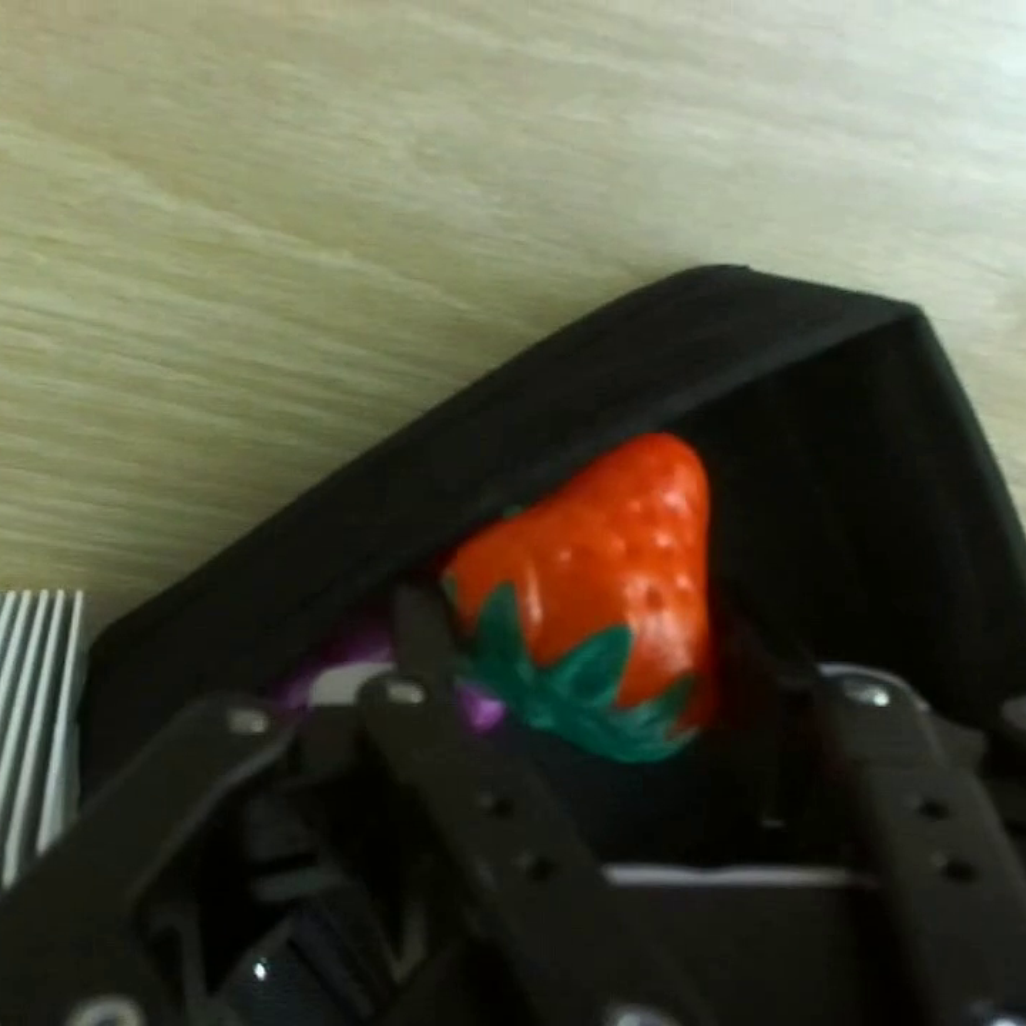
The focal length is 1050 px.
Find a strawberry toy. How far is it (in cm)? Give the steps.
Location: (576, 579)
Edges: (573, 478), (583, 747)
Apparent span = sqrt((583 - 573)**2 + (747 - 478)**2) = 269 px
Real span ~ 4.0 cm
Depth = focal length * real span / apparent span = 1050 * 4.0 / 269 = 15.6 cm
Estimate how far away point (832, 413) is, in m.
0.227
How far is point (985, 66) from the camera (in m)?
0.228
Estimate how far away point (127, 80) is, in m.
0.191
